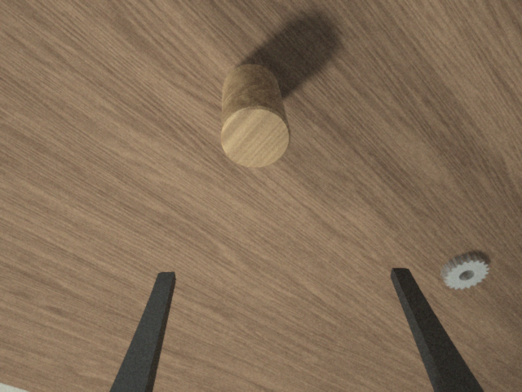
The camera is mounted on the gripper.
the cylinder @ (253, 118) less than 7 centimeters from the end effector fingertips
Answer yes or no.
No
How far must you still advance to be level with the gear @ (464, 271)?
Approximately 20.0 centimeters
